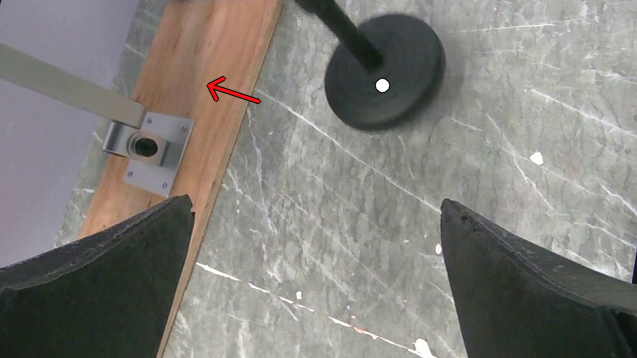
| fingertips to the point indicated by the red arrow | 16.9 inches. |
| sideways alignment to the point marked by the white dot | 1.9 inches right. |
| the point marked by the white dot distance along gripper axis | 7.7 inches. |
